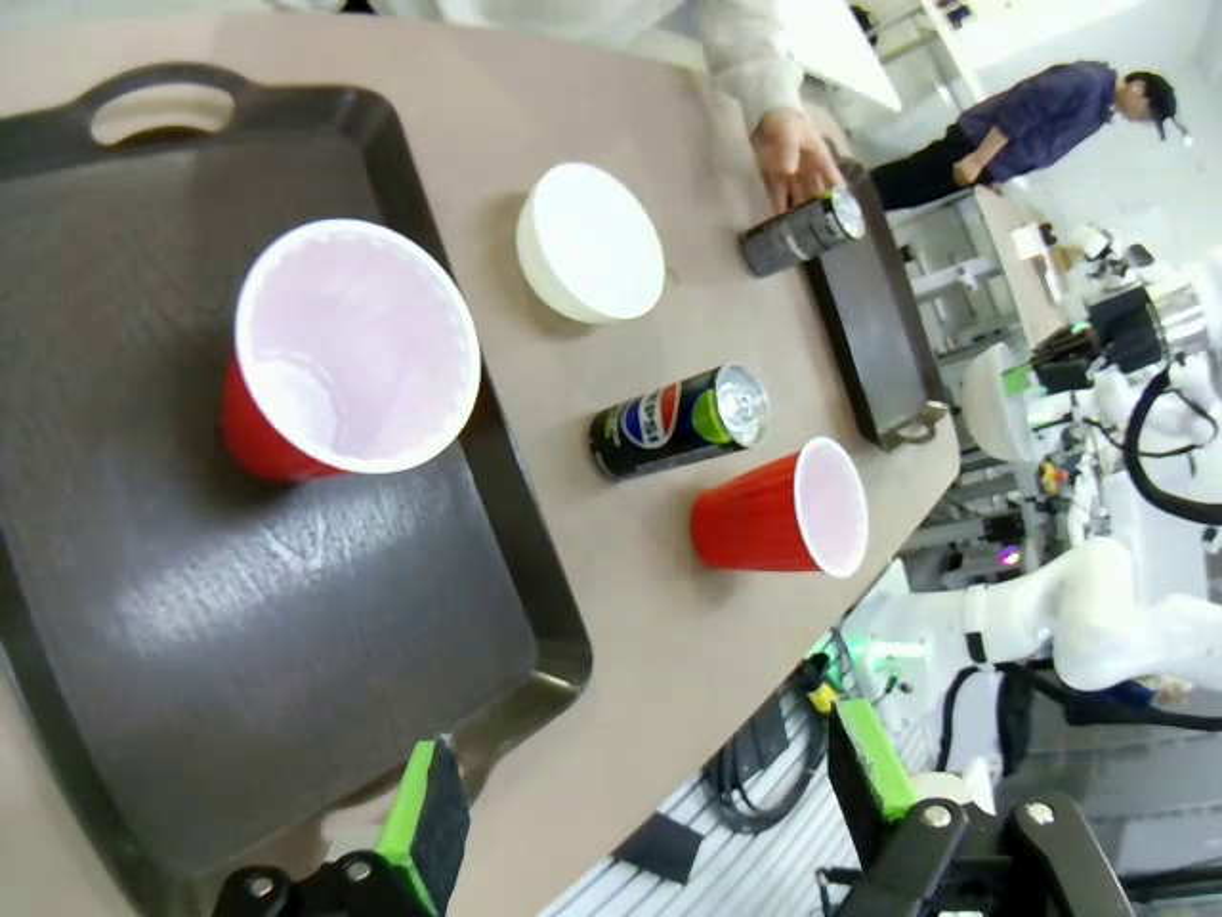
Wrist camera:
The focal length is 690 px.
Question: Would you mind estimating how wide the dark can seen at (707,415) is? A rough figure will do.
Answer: ~48 mm

